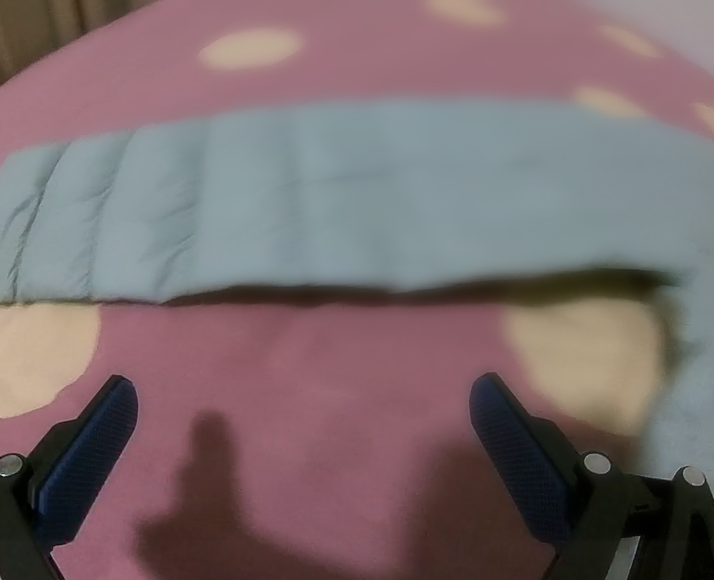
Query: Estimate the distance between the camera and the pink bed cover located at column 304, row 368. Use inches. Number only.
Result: 6.1
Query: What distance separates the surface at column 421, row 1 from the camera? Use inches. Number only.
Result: 18.0
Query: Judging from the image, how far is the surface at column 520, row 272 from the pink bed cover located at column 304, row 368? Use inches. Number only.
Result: 4.0
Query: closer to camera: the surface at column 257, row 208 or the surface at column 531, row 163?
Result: surface at column 257, row 208
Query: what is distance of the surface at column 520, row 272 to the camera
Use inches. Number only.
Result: 6.5
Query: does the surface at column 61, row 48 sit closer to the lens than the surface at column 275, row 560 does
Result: nope
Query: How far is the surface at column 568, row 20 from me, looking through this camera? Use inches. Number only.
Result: 19.2
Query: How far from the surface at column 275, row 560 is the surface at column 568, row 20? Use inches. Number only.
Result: 29.8
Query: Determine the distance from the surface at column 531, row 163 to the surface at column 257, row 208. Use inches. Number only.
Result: 6.5
